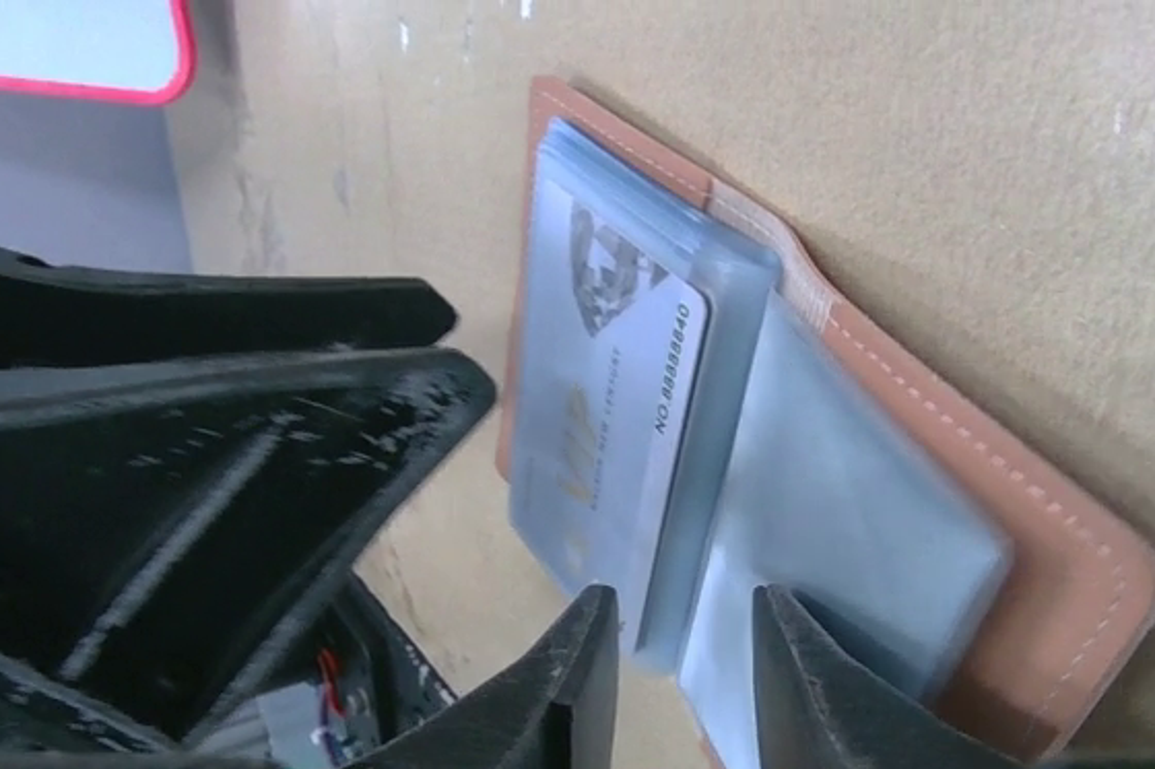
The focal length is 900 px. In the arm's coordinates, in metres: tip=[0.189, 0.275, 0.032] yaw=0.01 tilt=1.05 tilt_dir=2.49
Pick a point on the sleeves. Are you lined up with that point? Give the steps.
Sleeves: pixel (842, 514)
Where the gripper would land if lowered vertically: (795, 566)
Offset right in the picture ≈ 0.025 m
Offset up in the picture ≈ 0.021 m
Picture right, in the arm's axes = (cos(yaw), sin(yaw)) = (cos(0.01), sin(0.01)) = (1.000, 0.010)
Picture up, in the arm's axes = (-sin(yaw), cos(yaw)) = (-0.010, 1.000)
Move = offset right × picture right + offset up × picture up = 0.025 × (1.000, 0.010) + 0.021 × (-0.010, 1.000) = (0.025, 0.021) m
Target = tip + move = (0.189, 0.275) + (0.025, 0.021) = (0.214, 0.296) m
Distance to move = √(0.025² + 0.021²) = 0.033 m
Lined up (within 0.02 m)? 0.033 ≥ 0.02, so no
